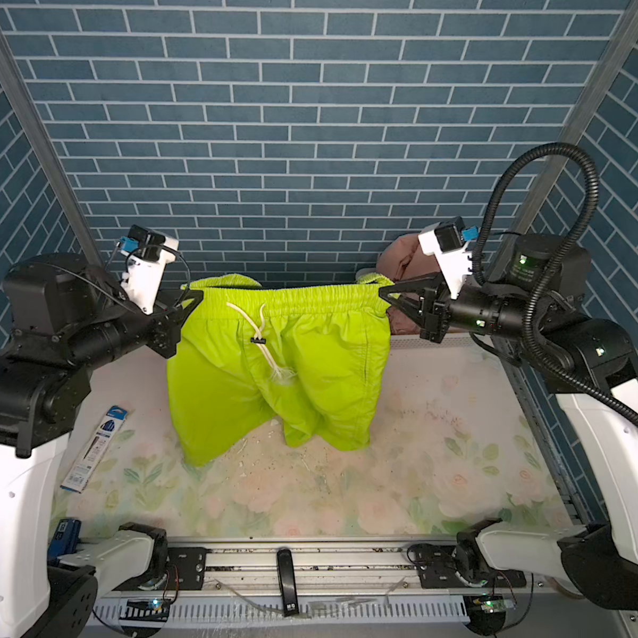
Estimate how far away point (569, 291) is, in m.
0.408
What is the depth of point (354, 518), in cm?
81.7
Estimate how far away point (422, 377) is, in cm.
103.8
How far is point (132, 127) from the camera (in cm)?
90.8
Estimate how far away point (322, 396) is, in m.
0.747
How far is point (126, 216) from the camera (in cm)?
108.9
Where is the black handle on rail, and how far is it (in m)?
(286, 570), 0.715 m
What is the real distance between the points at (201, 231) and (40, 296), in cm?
83.0
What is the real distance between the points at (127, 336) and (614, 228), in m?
0.934
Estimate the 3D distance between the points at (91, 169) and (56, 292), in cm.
77.1
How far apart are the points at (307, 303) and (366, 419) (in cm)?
31.9
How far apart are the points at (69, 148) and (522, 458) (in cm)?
128.9
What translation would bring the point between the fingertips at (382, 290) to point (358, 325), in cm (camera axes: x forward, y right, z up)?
3.5, -2.9, -5.1
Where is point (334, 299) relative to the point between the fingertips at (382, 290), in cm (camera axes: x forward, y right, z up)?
0.0, -7.0, -1.2
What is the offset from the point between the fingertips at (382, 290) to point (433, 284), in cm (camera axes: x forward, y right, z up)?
-6.7, 4.8, 0.2
